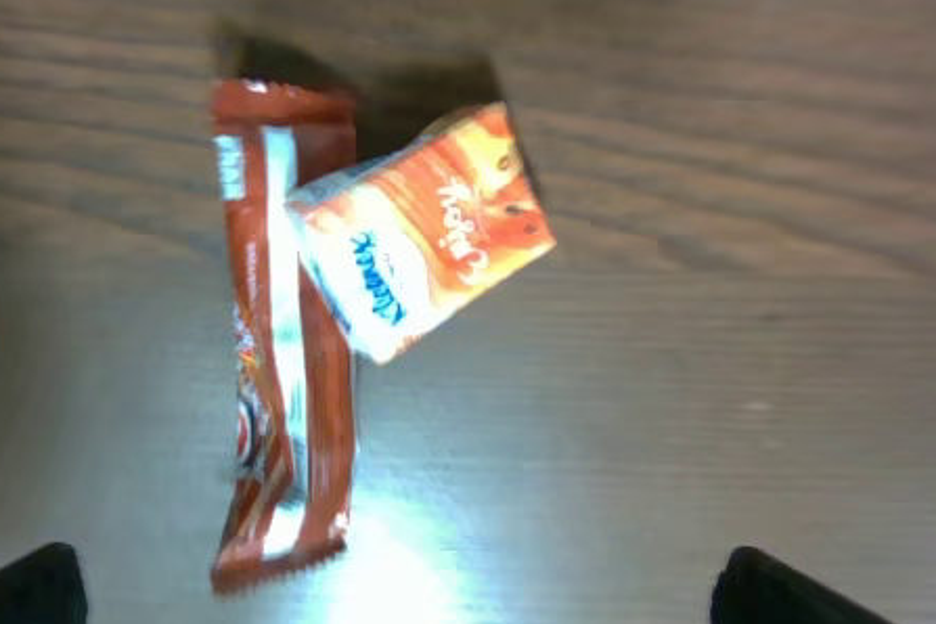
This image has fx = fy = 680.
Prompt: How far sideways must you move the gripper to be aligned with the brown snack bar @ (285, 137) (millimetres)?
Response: Left by 33 millimetres

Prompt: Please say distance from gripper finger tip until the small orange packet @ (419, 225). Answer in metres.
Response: About 0.123 metres

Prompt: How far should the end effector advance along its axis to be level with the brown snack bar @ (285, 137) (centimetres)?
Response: About 14.6 centimetres

